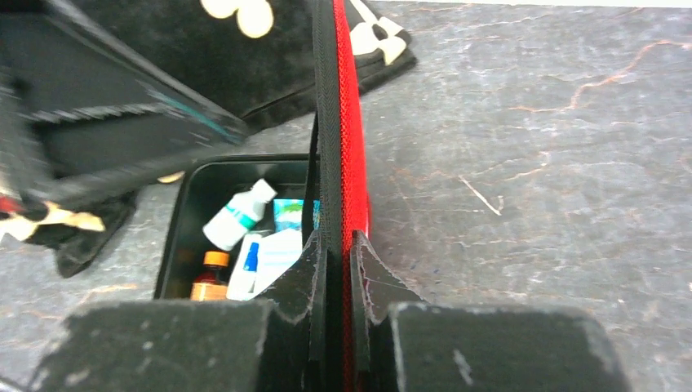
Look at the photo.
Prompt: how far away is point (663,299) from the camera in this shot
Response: 14.5 inches from the camera.

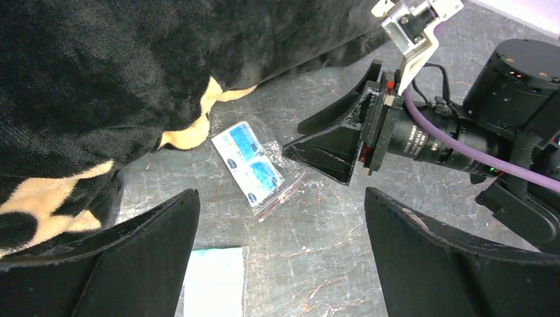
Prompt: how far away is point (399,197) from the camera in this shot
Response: 17.6 inches from the camera.

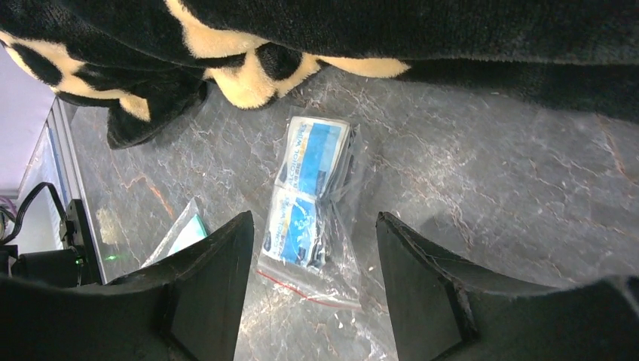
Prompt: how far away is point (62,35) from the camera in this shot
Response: 7.5 inches from the camera.

